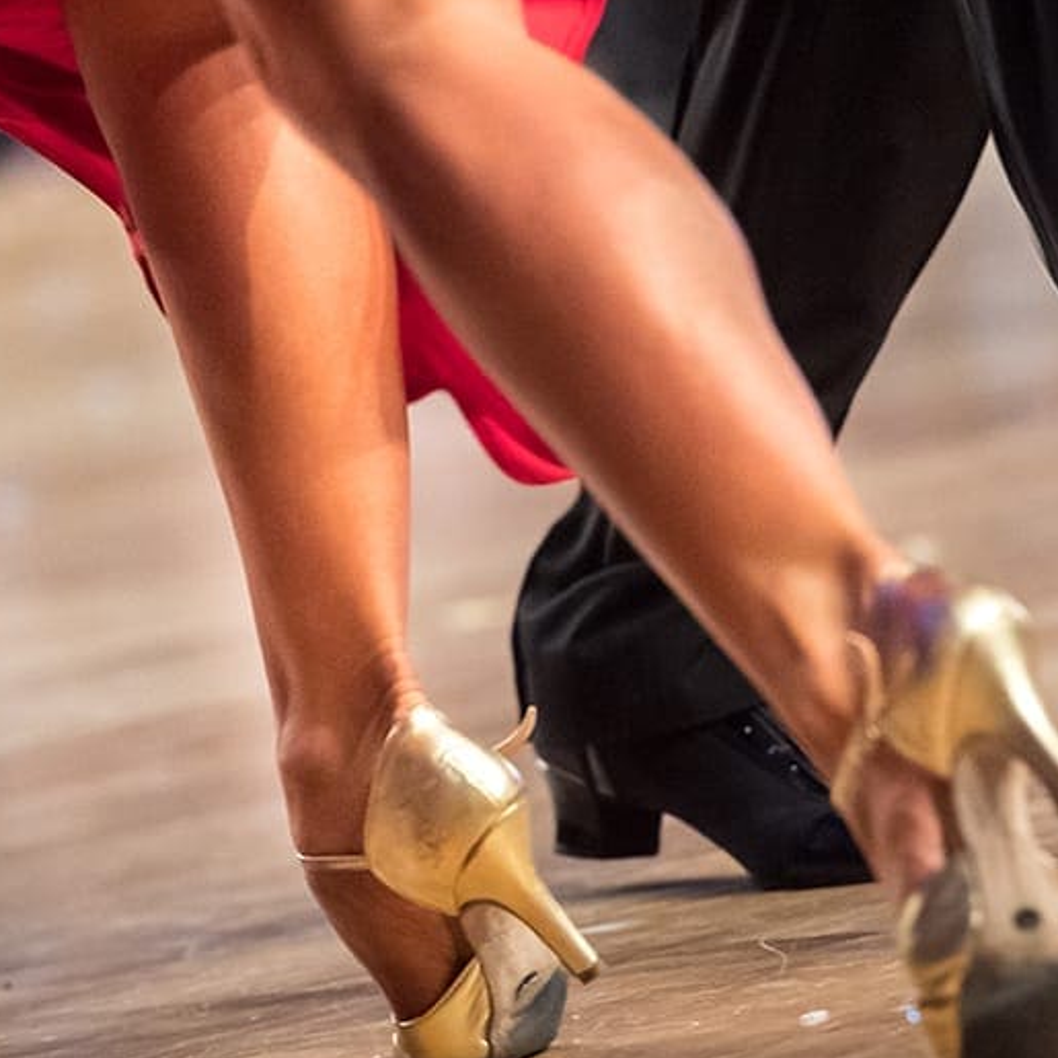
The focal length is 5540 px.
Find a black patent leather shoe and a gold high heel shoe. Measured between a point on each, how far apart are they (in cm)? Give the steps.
Black patent leather shoe: at (707, 798), depth ~ 254.1 cm
Gold high heel shoe: at (997, 861), depth ~ 195.9 cm
Difference across the image ~ 8.8 cm
Depth difference = 254.1 - 195.9 = 58.2 cm
Distance = sqrt(difference across the image**2 + depth difference**2) = sqrt(8.8**2 + 58.2**2) = 58.9 cm
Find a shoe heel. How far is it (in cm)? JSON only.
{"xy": [1030, 711], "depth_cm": 193.0}
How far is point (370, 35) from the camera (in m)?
2.011
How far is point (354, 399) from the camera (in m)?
2.253
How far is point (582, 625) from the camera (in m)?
2.568
